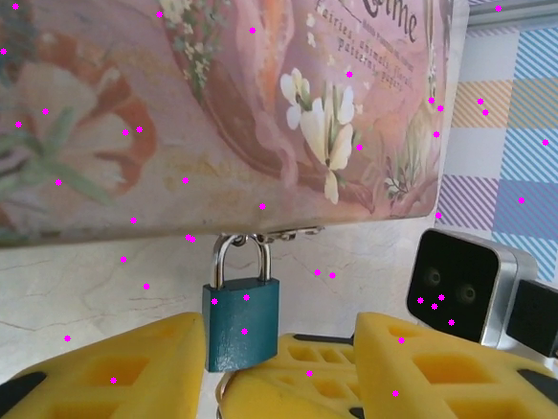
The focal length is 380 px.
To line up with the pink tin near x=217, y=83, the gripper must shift left.
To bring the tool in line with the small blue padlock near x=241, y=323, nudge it left.
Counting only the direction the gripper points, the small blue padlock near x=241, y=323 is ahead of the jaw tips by 0.5 inches.
